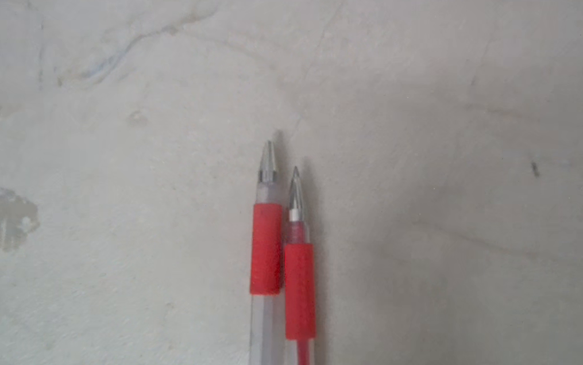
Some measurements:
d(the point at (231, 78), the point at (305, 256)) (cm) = 8
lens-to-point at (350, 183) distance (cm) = 14
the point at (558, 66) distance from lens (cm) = 13
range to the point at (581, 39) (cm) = 13
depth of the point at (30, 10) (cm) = 19
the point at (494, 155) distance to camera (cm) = 13
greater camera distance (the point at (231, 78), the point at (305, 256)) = point at (231, 78)
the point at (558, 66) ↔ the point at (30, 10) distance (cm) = 23
